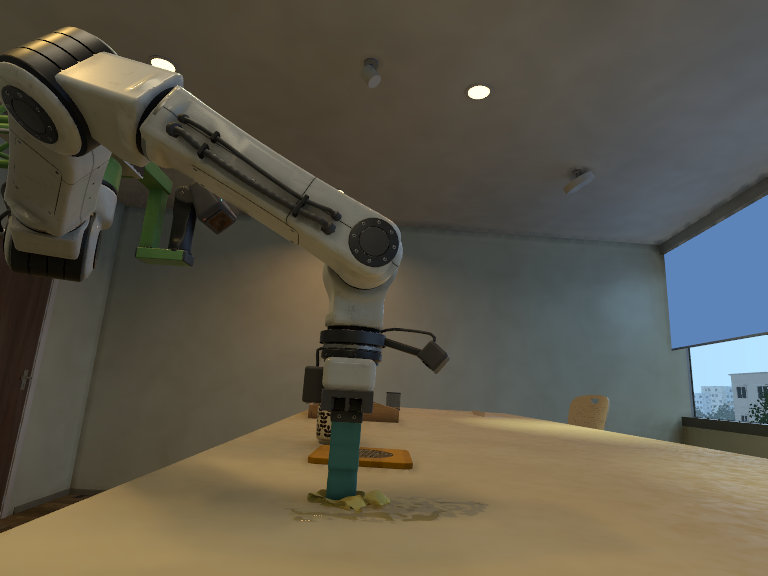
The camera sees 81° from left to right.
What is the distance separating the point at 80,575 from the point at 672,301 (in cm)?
547.1

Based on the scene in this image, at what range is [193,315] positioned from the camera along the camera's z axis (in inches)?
178.12

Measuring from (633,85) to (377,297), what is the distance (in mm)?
2705

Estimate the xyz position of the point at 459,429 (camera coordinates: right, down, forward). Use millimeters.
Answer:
(239, 448, 1434)

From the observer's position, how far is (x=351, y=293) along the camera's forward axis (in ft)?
1.490

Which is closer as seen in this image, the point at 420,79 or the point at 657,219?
the point at 420,79

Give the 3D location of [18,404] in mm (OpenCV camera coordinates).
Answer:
(-2783, 887, 3451)

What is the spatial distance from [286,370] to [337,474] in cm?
416.4

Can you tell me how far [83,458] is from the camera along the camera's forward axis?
4.190 m

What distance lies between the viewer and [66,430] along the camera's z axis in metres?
4.031

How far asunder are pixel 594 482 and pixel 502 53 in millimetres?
2262

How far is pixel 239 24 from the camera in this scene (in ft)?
7.322

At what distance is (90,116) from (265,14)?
2118 millimetres

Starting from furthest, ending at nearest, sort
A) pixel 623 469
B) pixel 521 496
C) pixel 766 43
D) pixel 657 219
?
pixel 657 219 > pixel 766 43 > pixel 623 469 > pixel 521 496

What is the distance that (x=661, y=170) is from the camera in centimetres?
337.9

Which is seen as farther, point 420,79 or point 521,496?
point 420,79

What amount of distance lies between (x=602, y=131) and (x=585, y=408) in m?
1.765

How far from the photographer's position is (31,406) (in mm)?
3581

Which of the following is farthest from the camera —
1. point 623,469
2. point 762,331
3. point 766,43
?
point 762,331

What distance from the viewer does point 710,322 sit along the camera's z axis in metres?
4.062

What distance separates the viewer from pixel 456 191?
12.898 feet

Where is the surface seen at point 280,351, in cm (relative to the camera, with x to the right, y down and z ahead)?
(-102.6, 62.9, 449.1)

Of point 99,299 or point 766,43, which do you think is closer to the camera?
point 766,43
